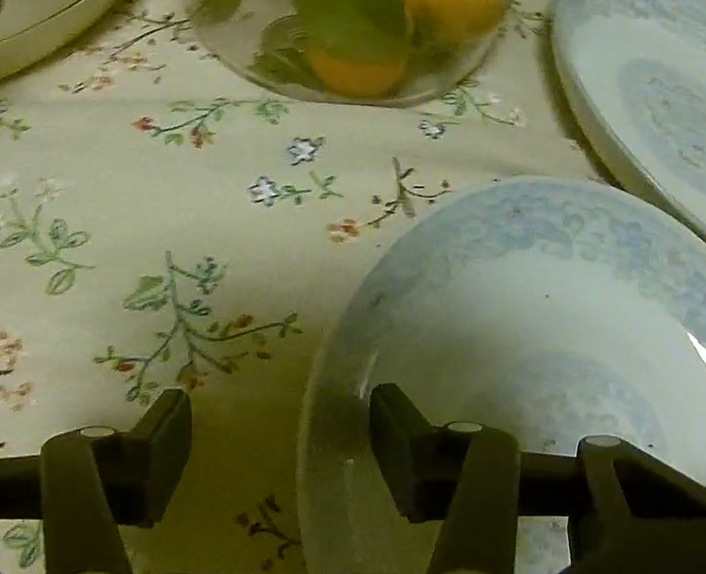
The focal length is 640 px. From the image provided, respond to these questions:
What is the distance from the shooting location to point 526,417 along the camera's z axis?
0.607 ft

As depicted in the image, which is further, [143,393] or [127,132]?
[127,132]

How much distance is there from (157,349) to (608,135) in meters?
0.180

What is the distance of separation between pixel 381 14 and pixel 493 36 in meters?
0.062

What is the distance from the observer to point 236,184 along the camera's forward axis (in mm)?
200

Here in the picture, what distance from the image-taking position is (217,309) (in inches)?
7.21

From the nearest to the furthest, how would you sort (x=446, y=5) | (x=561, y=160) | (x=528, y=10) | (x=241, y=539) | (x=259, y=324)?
(x=241, y=539) → (x=259, y=324) → (x=446, y=5) → (x=561, y=160) → (x=528, y=10)

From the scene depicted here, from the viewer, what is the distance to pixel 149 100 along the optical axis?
0.205 m

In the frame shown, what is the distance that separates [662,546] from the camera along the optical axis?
0.220 ft

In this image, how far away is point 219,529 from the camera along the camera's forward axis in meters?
0.158

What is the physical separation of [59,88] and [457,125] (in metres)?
0.148

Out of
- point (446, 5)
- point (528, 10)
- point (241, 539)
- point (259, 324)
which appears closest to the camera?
point (241, 539)

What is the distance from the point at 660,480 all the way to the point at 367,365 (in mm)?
93

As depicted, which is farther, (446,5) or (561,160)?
(561,160)

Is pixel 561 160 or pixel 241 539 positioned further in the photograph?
pixel 561 160

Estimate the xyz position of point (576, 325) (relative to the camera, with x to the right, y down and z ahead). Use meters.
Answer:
(0.074, 0.013, 0.200)

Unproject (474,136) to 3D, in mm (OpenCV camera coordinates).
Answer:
(46, -56, 230)

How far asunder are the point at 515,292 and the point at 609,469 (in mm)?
111

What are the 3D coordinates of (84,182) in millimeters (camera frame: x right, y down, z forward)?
(-86, -34, 189)

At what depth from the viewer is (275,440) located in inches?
6.74

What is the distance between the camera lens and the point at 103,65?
0.699 ft

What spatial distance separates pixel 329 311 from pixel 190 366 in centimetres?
4.4

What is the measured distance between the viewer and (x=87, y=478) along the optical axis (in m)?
0.082
